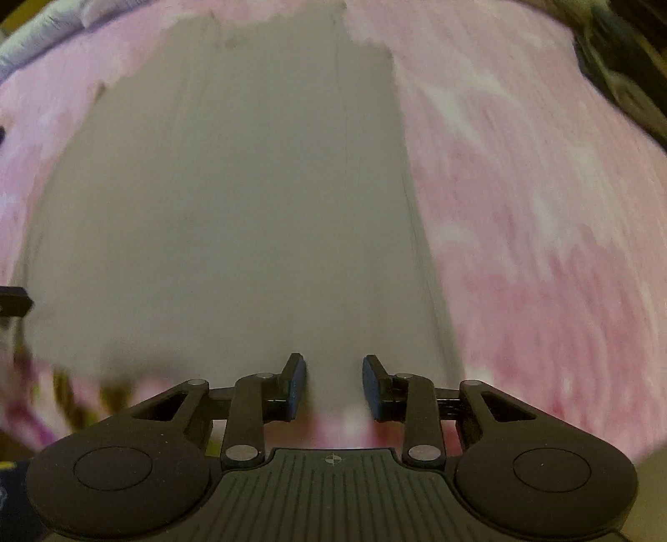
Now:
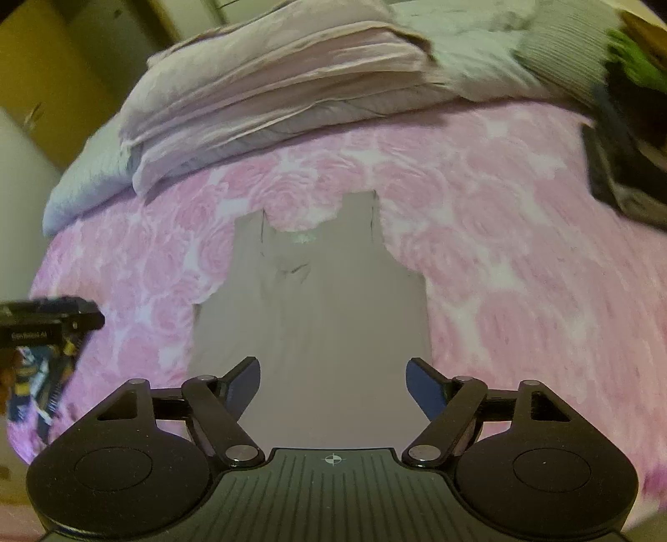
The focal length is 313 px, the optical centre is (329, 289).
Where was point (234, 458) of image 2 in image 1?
on the gripper
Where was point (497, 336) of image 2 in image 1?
[485, 123]
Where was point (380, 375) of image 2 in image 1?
[313, 125]
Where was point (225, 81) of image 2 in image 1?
out of view
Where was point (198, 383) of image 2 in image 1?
on the gripper
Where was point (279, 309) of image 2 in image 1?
[195, 75]
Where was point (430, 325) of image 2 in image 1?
[393, 91]
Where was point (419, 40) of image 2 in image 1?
out of view
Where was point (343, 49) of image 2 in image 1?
out of view
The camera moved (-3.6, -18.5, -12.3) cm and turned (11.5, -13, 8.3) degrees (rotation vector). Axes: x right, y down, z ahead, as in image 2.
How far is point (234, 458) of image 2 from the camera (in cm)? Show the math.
Match in image 1: it moves with the camera, so can't triangulate
Depth by eye ≈ 5.6 cm
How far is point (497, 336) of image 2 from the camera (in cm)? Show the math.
Match in image 1: (485, 123)
Lens distortion: too large to triangulate
Depth by eye ≈ 34.2 cm
